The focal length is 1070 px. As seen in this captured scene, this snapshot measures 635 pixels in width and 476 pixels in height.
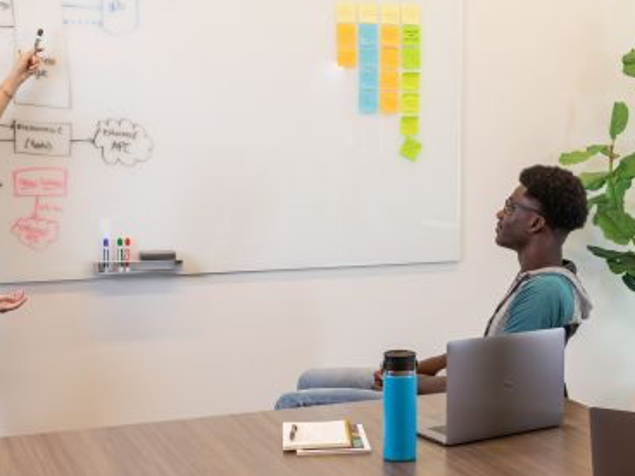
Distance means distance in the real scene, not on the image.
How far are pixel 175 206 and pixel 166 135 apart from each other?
0.84 ft

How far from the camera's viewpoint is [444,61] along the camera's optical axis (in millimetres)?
4320

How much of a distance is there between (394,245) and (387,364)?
2.21m

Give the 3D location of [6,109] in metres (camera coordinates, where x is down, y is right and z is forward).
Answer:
(-0.43, -1.04, 3.75)

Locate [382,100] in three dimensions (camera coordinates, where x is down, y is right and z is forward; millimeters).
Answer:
(-538, 258, 4243)

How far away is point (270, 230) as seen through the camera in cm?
412

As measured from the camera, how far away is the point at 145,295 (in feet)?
13.1

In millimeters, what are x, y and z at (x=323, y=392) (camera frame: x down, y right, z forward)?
(491, 20, 3397)

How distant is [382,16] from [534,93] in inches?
29.9

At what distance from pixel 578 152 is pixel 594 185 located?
15cm

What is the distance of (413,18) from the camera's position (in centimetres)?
426

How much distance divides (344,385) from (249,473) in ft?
5.21

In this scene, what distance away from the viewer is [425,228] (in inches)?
171

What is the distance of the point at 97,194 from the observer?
389cm

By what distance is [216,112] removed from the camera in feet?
13.2

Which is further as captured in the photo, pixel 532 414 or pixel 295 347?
pixel 295 347

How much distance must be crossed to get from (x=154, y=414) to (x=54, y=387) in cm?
38

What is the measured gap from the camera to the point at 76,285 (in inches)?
154

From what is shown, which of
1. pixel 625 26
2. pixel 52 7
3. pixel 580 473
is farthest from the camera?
pixel 625 26

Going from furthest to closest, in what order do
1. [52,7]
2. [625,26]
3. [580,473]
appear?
1. [625,26]
2. [52,7]
3. [580,473]

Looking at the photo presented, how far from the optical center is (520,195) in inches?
119

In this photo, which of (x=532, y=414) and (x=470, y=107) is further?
(x=470, y=107)

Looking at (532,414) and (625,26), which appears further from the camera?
(625,26)
